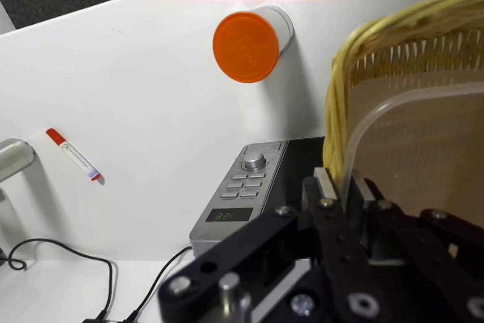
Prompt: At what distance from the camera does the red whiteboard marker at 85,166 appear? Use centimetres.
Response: 66.4 cm

